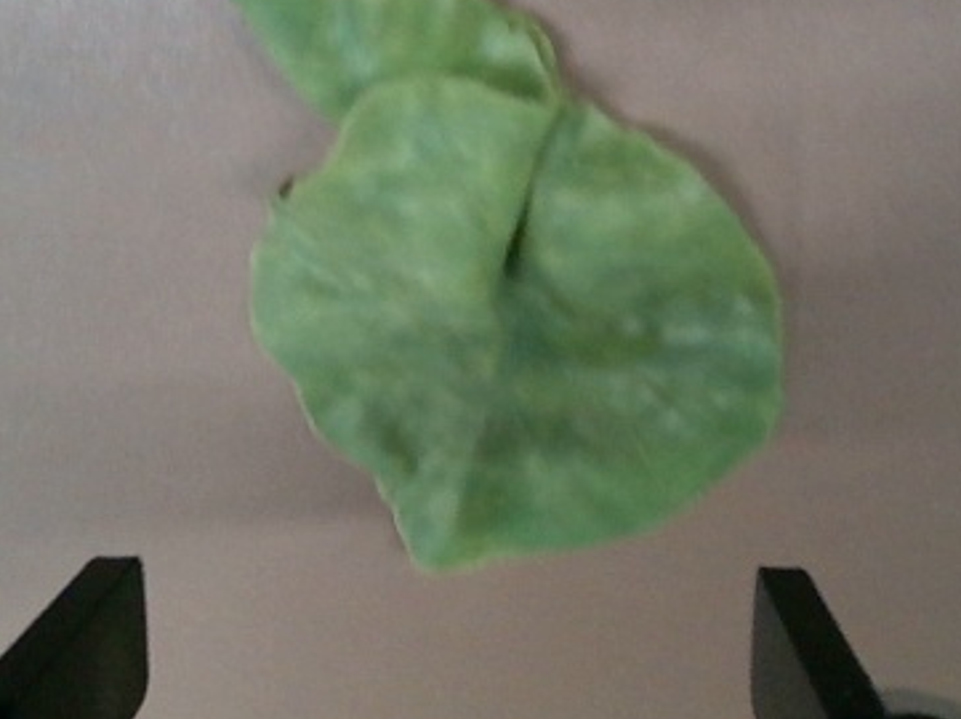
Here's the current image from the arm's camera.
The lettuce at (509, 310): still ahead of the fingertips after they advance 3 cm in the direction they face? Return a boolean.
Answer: True
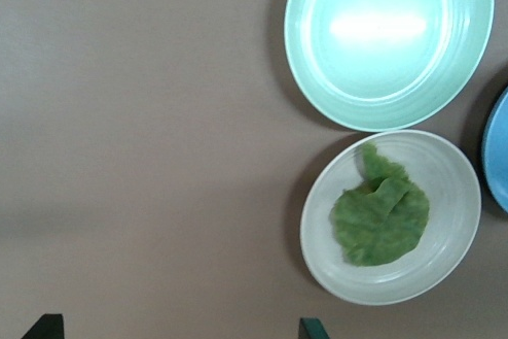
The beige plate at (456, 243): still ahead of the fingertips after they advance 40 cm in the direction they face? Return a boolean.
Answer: False
